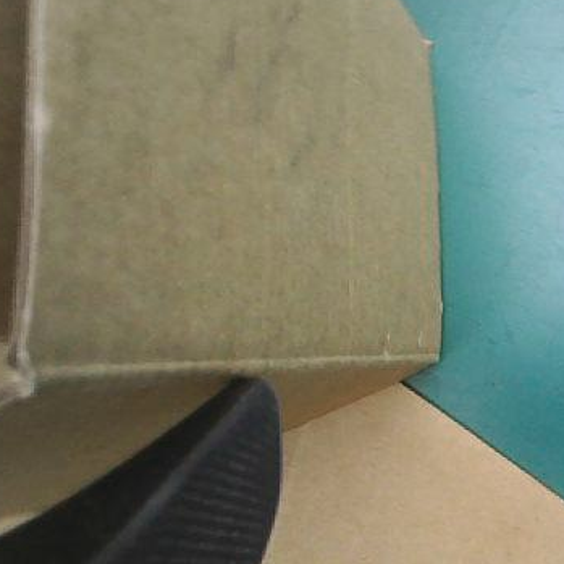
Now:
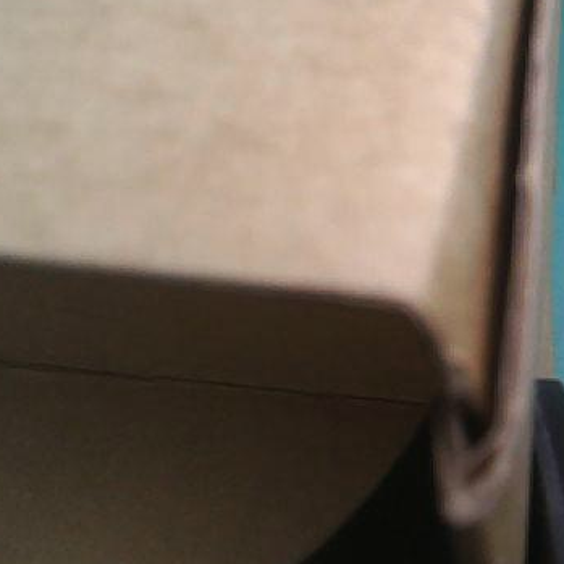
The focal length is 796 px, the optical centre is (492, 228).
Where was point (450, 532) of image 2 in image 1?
on the gripper
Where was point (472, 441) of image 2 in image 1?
on the gripper
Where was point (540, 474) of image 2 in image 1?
on the gripper
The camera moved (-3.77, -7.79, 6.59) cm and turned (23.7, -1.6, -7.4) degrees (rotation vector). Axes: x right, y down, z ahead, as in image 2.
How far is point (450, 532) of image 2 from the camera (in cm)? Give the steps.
Match in image 1: it moves with the camera, so can't triangulate
Depth ≈ 7.9 cm
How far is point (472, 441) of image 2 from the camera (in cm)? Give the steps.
Match in image 1: it moves with the camera, so can't triangulate
Depth ≈ 9.8 cm
